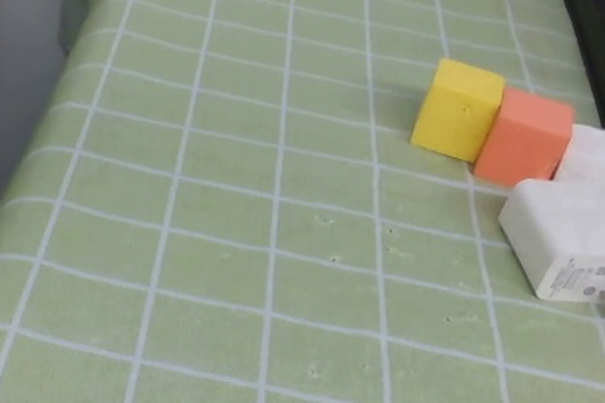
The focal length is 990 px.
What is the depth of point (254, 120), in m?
0.51
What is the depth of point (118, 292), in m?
0.40
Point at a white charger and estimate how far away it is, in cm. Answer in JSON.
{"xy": [579, 251], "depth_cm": 42.4}
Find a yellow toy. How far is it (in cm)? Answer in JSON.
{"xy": [463, 102], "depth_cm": 49.4}
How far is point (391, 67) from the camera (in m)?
0.57
